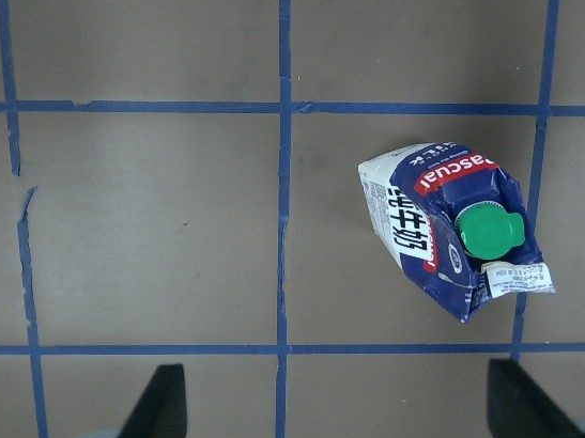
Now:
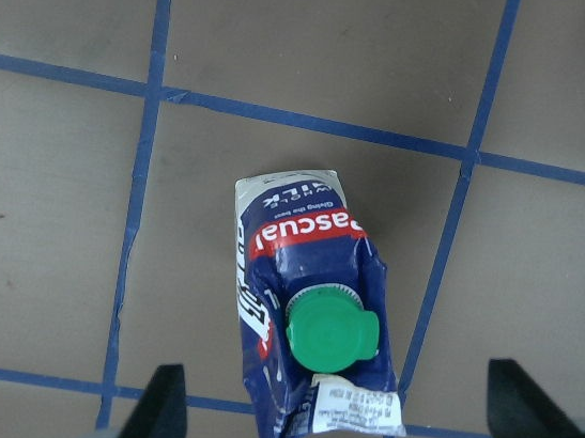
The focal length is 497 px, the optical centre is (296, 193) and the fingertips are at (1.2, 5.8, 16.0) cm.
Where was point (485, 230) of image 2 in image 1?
[565, 168]
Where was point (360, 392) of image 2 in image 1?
[518, 269]
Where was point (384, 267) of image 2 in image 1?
[517, 183]
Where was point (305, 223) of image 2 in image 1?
[453, 166]
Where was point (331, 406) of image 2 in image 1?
[500, 280]
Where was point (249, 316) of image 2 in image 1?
[410, 249]
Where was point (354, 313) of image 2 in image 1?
[504, 215]
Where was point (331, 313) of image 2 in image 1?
[489, 219]
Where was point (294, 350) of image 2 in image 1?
[468, 248]
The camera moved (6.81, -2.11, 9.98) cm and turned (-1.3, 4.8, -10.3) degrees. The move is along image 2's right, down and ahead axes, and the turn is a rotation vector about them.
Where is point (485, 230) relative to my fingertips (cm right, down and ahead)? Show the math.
Match in image 1: (565, 168)
Lens distortion: small
Corrected for the turn = (565, 168) rotated by (1.3, -4.8, 10.3) degrees = (515, 201)
Shift in x = 515 - 485 = 30 px
Pixels from centre = 515 - 296 = 219 px
Depth = (focal length * move right - pixels from centre * move ahead) / shift = (497 * 6.81 - 219 * 9.98) / 30 = (3384.57 - 2185.62) / 30 = 1198.95 / 30 = 40.0 cm
Right of the camera = (x - centre x) * depth / focal length = (485 - 296) * 40.0 / 497 = 15.2 cm
Down from the camera = (y - centre y) * depth / focal length = (230 - 193) * 40.0 / 497 = 3.0 cm
Offset = (right, down, depth) - fingertips = (15.2, 3.0, 40.0) - (1.2, 5.8, 16.0) = (14.0, -2.8, 24.0) cm
Would closing now pinch that exact spot? no
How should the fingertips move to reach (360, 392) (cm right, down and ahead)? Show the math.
Match in image 1: (518, 269)
Lens distortion: small
Corrected for the turn = (518, 269) rotated by (1.3, -4.8, 10.3) degrees = (454, 289)
Shift in y = 289 - 392 = -103 px
Pixels from centre = 289 - 193 = 96 px
Depth = (focal length * move down - pixels from centre * move ahead) / shift = (497 * (-2.11) - 96 * 9.98) / (-103) = (-1048.67 - 958.08) / (-103) = -2006.75 / (-103) = 19.5 cm
Right of the camera = (x - centre x) * depth / focal length = (360 - 296) * 19.5 / 497 = 2.5 cm
Down from the camera = (y - centre y) * depth / focal length = (392 - 193) * 19.5 / 497 = 7.8 cm
Offset = (right, down, depth) - fingertips = (2.5, 7.8, 19.5) - (1.2, 5.8, 16.0) = (1.3, 2.0, 3.5) cm
Would closing now pinch that exact spot? no
